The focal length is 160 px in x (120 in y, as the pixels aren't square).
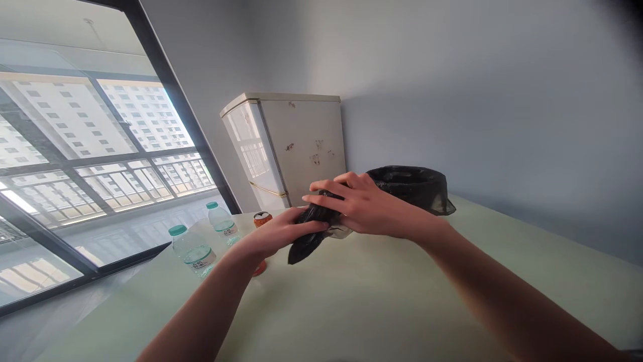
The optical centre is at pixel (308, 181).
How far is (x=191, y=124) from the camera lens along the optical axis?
1.275 meters

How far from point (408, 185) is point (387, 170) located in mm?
174

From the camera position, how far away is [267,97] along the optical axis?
0.637 m

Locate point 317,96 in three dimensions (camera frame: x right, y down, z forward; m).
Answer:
(0.046, -0.561, 0.776)

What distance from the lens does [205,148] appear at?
138.2 centimetres

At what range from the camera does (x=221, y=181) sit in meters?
1.563

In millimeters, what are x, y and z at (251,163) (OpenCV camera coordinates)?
(-452, -193, 1235)

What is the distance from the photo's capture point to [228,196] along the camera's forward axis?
165.8cm

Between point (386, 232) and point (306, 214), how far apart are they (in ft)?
0.387

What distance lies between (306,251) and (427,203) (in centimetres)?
32.4

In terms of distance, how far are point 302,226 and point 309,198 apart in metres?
0.059

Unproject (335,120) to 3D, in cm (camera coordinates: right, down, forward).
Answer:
(15.4, -46.6, 89.1)

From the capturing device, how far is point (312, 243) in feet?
0.741

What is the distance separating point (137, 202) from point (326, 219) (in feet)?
13.252

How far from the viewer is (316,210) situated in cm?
24.0

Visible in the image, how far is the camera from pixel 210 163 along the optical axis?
147.7cm

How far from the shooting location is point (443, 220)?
8.10 inches

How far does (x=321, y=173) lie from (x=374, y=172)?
0.449 metres
